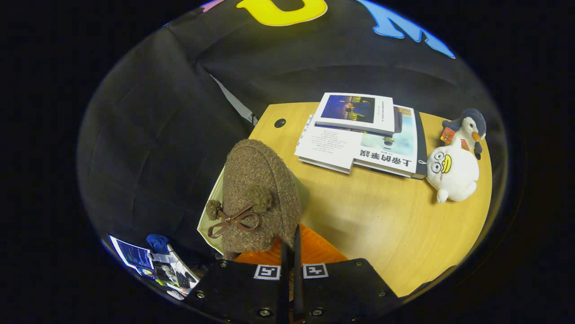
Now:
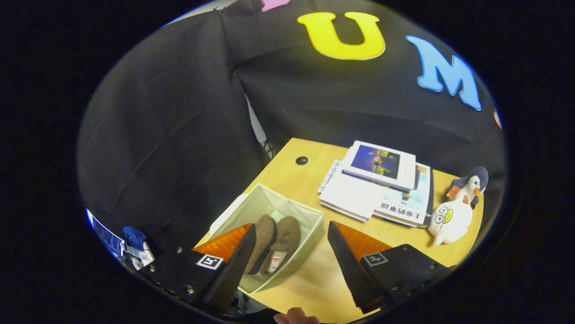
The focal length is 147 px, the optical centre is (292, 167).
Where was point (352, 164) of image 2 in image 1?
[322, 115]
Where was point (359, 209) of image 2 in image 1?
[337, 160]
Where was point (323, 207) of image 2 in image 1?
[303, 163]
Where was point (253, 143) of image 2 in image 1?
[238, 121]
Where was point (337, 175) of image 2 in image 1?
[310, 129]
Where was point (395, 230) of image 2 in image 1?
[386, 181]
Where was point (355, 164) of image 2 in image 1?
[325, 115]
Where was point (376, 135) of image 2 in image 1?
[349, 86]
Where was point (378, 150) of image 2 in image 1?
[349, 97]
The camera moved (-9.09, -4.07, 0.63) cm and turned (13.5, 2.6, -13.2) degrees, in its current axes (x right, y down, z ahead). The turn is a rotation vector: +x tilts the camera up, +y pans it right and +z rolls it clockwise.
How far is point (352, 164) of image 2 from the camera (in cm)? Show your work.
In image 1: (322, 115)
Lens distortion: too large to triangulate
Depth ≈ 44.3 cm
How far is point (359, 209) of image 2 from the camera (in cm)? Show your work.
In image 1: (337, 160)
Lens distortion: too large to triangulate
Depth ≈ 35.6 cm
